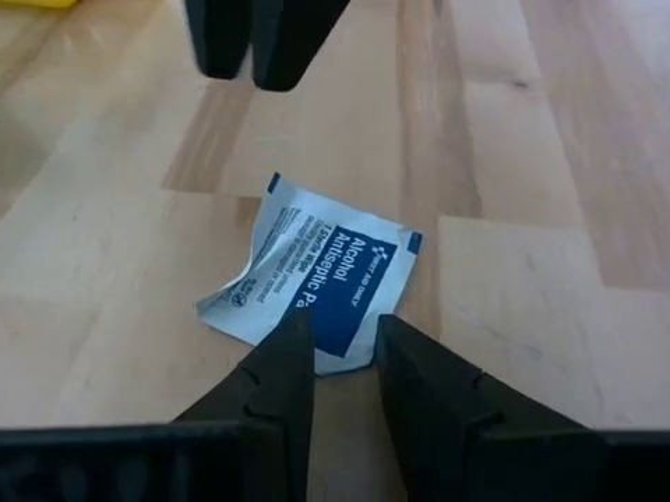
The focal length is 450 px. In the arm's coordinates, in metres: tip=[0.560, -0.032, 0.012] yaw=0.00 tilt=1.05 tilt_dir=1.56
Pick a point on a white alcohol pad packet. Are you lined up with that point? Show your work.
White alcohol pad packet: at (331, 253)
Spot straight below the gripper: (351, 333)
Gap right in the picture ~ -0.005 m
Gap up in the picture ~ 0.015 m
Picture right, in the arm's axes = (cos(yaw), sin(yaw)) = (cos(0.00), sin(0.00)) = (1.000, 0.000)
Picture up, in the arm's axes = (-sin(yaw), cos(yaw)) = (0.000, 1.000)
Move = gap right * picture right + gap up * picture up = -0.005 * (1.000, 0.000) + 0.015 * (0.000, 1.000) = (-0.005, 0.015) m
Target = tip + move = (0.560, -0.032) + (-0.005, 0.015) = (0.555, -0.017) m
Distance to move = sqrt((-0.005)**2 + 0.015**2) = 0.016 m
Lined up (within 0.02 m)? 0.016 < 0.02, so yes
